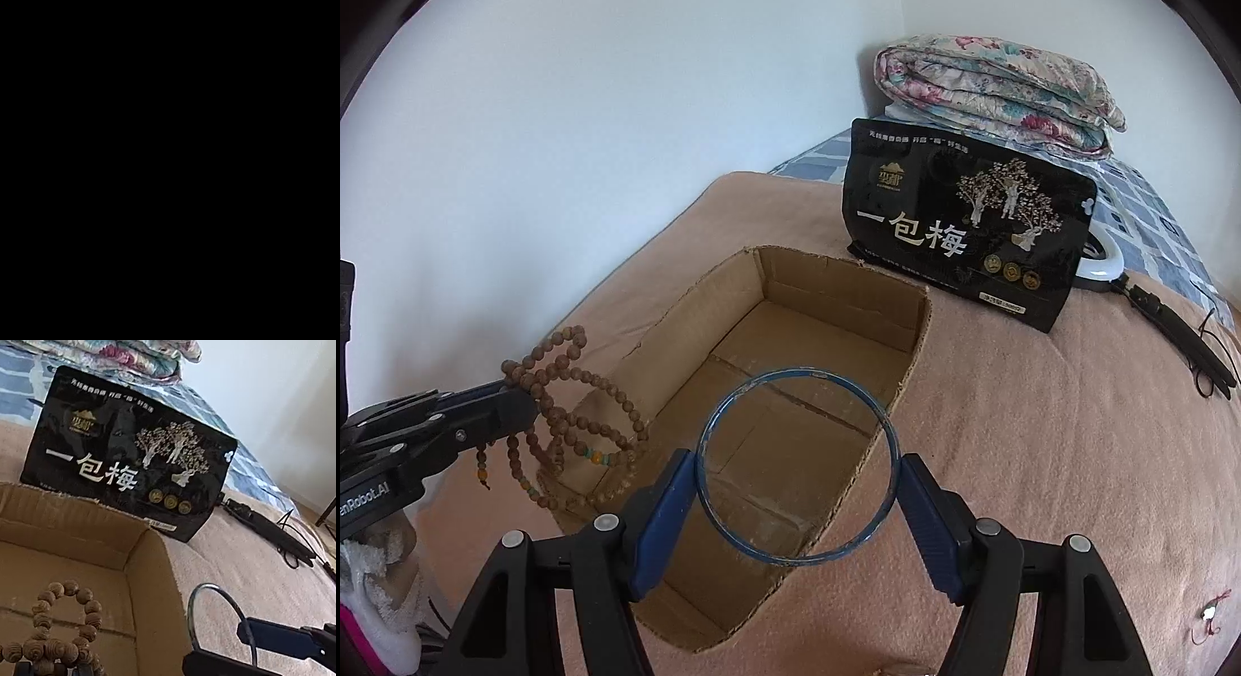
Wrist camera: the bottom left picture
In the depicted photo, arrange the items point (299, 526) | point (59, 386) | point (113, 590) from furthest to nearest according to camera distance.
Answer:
1. point (299, 526)
2. point (59, 386)
3. point (113, 590)

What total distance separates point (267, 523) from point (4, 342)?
877 millimetres

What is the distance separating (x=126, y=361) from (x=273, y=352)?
38.99 inches

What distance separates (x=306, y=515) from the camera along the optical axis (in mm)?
2262

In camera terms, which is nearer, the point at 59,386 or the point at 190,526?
the point at 59,386

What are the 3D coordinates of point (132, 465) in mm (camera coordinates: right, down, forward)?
(-40, -50, 431)

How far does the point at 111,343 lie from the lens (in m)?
1.084

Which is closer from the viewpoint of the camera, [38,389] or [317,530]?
[38,389]

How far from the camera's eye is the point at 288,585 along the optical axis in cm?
57.7

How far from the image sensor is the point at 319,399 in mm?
1959

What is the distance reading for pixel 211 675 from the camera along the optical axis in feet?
0.543

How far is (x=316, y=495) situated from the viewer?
238.2cm

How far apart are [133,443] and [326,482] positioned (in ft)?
7.295

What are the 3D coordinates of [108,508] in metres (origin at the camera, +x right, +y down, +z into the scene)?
(-0.055, 0.000, 0.334)

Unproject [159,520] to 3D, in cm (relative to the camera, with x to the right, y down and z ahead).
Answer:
(-1.1, 1.5, 45.9)

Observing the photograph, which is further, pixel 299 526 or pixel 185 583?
pixel 299 526

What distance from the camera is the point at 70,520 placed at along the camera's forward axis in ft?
1.078

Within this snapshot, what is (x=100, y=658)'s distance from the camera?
0.273 meters

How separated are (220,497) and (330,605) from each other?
0.926ft

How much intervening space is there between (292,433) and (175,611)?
2001 millimetres

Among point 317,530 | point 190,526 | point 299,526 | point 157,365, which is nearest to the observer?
point 190,526

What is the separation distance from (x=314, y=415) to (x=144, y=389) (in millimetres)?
1286

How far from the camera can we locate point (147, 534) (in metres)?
0.350
